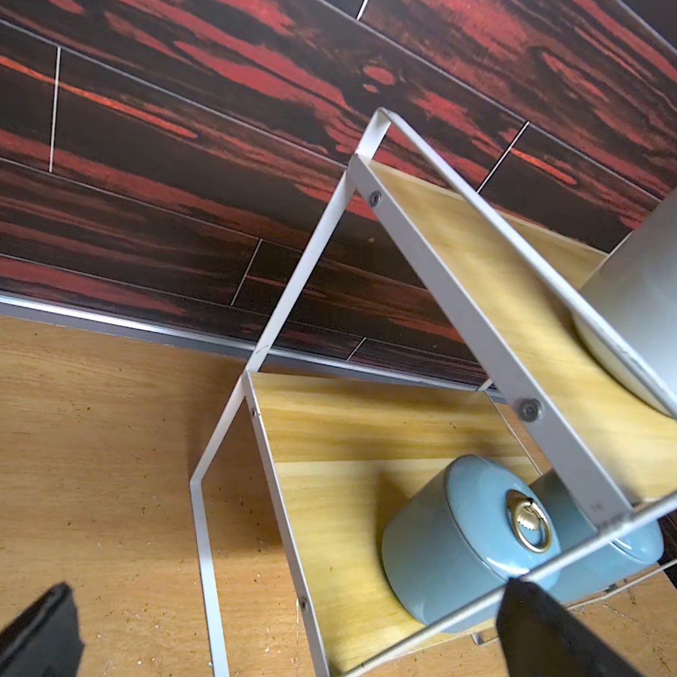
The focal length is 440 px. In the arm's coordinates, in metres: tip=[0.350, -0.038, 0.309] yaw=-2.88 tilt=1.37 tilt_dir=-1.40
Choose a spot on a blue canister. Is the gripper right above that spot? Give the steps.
Blue canister: pixel (471, 536)
Spot straight below the gripper: below the picture
Error right in the picture ≈ 0.134 m
Error up in the picture ≈ 0.078 m
Picture right, in the arm's axes = (cos(yaw), sin(yaw)) = (cos(-2.88), sin(-2.88)) = (-0.966, -0.259)
Picture up, in the arm's axes = (-sin(yaw), cos(yaw)) = (0.259, -0.966)
Move = error right × picture right + error up × picture up = 0.134 × (-0.966, -0.259) + 0.078 × (0.259, -0.966) = (-0.109, -0.110) m
New position = tip + move = (0.350, -0.038) + (-0.109, -0.110) = (0.241, -0.148) m
Distance to move = √((-0.109)² + (-0.110)²) = 0.155 m
Lined up (within 0.02 m)? 0.155 ≥ 0.02, so no
